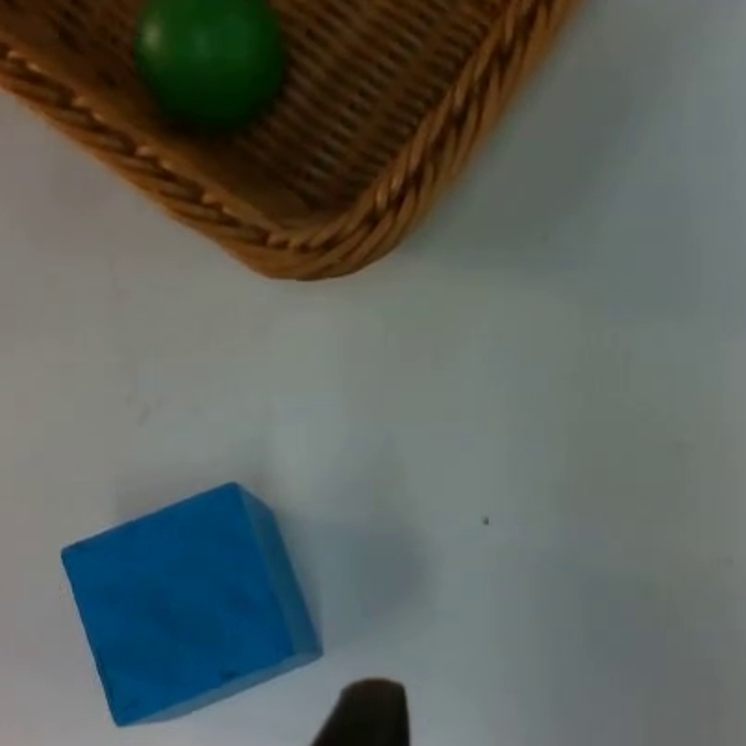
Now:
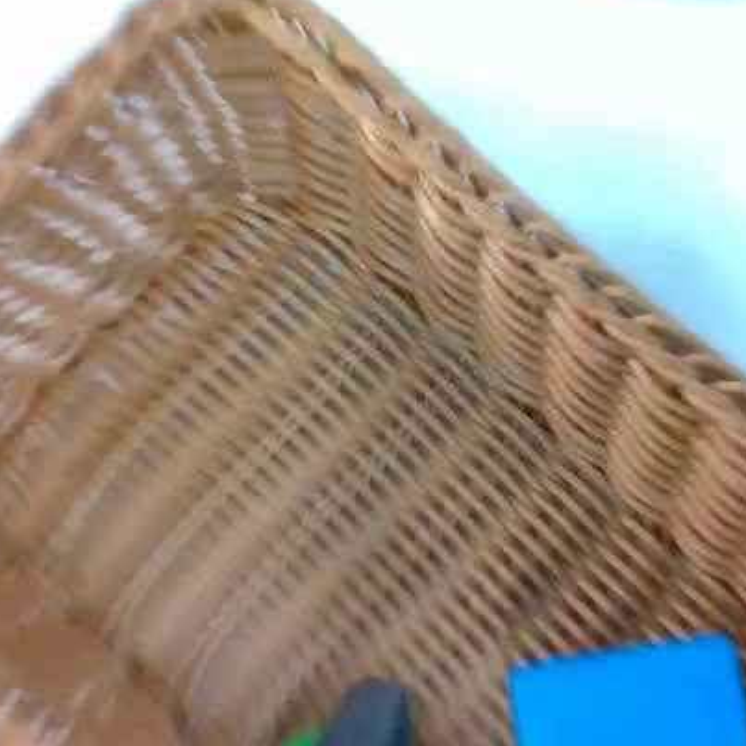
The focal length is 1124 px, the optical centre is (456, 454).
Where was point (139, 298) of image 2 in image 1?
out of view
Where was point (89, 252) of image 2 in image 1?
out of view
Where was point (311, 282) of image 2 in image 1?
out of view
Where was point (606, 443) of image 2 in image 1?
out of view
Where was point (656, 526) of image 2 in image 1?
out of view
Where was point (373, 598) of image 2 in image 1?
out of view
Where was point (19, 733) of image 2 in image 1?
out of view
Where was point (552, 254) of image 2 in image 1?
out of view
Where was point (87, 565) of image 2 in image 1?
out of view
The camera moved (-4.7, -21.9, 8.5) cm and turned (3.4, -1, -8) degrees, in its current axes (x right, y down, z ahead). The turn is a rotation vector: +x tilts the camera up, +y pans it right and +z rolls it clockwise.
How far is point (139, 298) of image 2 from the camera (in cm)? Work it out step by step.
In image 1: out of view, so can't triangulate
Estimated depth ≈ 32.8 cm
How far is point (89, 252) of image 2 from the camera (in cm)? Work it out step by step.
In image 1: out of view, so can't triangulate
Estimated depth ≈ 31.3 cm
